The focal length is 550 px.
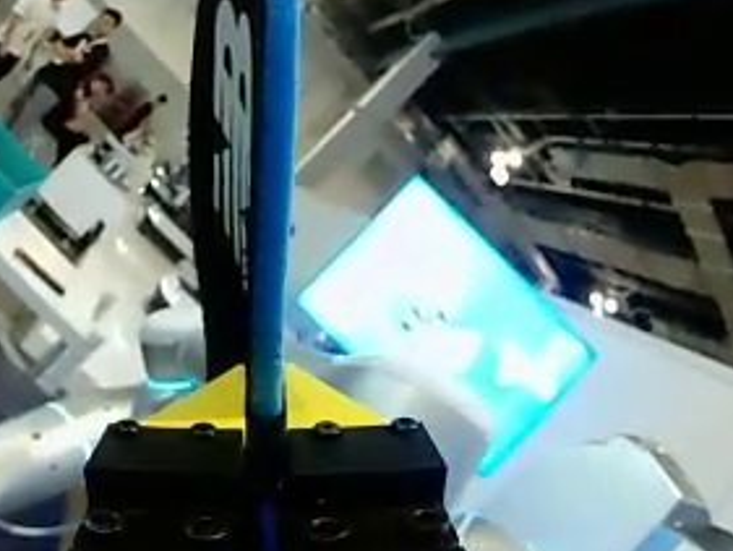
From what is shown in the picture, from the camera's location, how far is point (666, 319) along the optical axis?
778.2 centimetres

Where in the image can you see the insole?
(251,147)

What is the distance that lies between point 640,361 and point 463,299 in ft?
3.781

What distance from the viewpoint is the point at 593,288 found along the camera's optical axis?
8501 mm

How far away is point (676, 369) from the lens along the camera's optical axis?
7.468 ft

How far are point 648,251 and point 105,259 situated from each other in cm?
690.6

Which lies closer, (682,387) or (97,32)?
(682,387)

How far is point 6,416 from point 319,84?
24.947 ft

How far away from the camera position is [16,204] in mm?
1384

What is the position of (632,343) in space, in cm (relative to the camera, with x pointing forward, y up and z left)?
(258.3, -40.0, -135.6)

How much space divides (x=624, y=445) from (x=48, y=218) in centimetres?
377.6

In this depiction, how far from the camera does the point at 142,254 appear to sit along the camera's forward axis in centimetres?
471.4

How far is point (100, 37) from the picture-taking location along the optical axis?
3.606m

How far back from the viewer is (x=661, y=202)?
20.914 ft

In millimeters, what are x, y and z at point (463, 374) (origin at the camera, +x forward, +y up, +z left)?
(2006, -372, -359)

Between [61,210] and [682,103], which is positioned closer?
[61,210]

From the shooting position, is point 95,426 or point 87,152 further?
point 87,152

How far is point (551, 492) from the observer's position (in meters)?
0.535
